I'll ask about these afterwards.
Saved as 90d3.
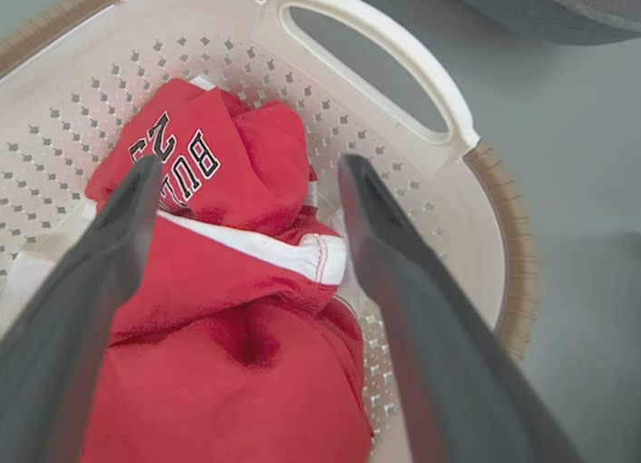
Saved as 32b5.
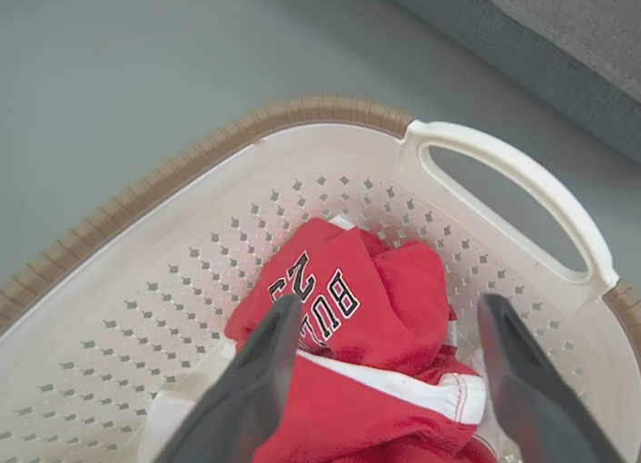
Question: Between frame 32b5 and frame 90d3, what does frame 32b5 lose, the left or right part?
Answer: Right

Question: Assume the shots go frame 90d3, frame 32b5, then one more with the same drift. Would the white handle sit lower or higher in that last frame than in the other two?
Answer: Lower

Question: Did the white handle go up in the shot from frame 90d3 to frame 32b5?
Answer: No

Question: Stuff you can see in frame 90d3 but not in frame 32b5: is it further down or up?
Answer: Down

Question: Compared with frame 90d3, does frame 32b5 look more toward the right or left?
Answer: Left

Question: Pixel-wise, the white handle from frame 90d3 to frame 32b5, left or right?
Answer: Right

